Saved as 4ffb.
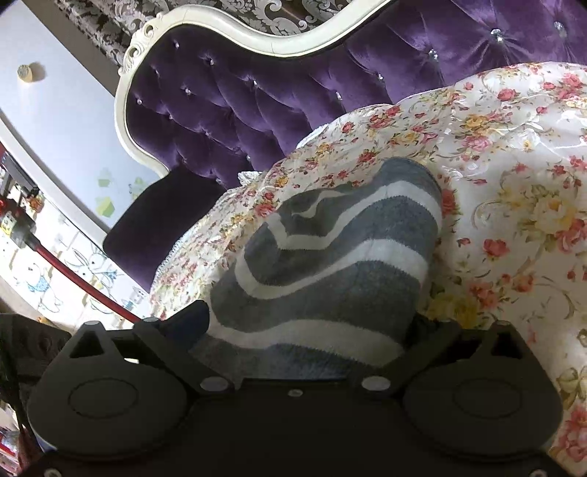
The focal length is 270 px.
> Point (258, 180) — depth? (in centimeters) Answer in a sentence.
The estimated depth of point (258, 180) from the camera is 51 centimeters.
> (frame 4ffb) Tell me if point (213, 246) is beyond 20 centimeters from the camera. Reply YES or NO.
YES.
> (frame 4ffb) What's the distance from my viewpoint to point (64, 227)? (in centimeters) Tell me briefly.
The distance from the camera to point (64, 227) is 93 centimeters.
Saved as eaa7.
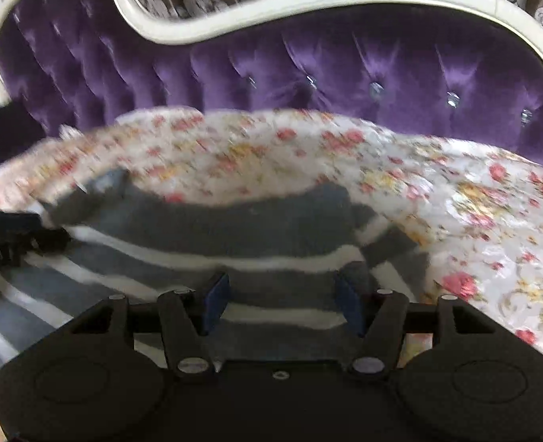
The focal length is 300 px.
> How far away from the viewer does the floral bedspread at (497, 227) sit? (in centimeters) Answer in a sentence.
Along the camera's viewing axis, the floral bedspread at (497, 227) is 18 centimeters out.
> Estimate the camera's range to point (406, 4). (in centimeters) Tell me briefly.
The scene depth at point (406, 4) is 25 centimeters.
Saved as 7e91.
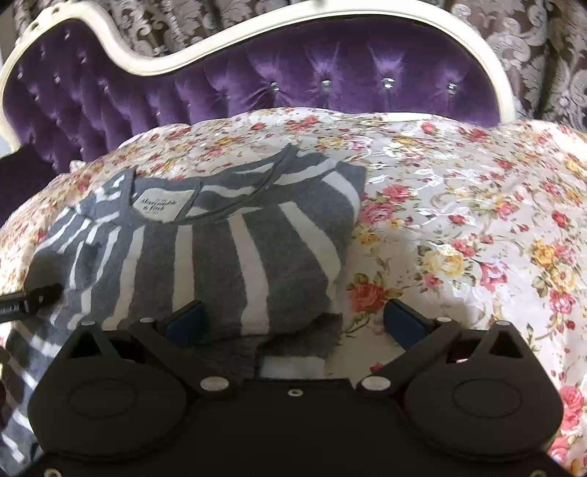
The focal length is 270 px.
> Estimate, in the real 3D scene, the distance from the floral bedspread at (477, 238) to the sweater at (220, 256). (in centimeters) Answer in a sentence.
Measured in 3D, the distance from the floral bedspread at (477, 238) to the sweater at (220, 256) is 18 centimeters.
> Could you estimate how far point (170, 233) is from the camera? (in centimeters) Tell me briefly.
Measured from the camera, point (170, 233) is 19 centimeters away.
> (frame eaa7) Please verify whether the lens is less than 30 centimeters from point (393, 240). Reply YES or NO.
YES.
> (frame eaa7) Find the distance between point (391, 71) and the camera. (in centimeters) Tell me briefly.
Measured from the camera, point (391, 71) is 29 centimeters away.
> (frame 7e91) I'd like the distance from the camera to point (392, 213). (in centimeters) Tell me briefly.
The depth of point (392, 213) is 20 centimeters.
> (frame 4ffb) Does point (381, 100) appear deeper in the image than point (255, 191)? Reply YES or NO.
NO.
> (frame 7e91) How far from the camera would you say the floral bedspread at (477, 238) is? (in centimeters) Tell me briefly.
The depth of the floral bedspread at (477, 238) is 16 centimeters.
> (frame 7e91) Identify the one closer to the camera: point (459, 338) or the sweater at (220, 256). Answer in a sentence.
Of point (459, 338) and the sweater at (220, 256), the lower depth value goes to point (459, 338).
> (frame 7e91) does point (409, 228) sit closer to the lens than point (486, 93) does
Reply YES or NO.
YES.
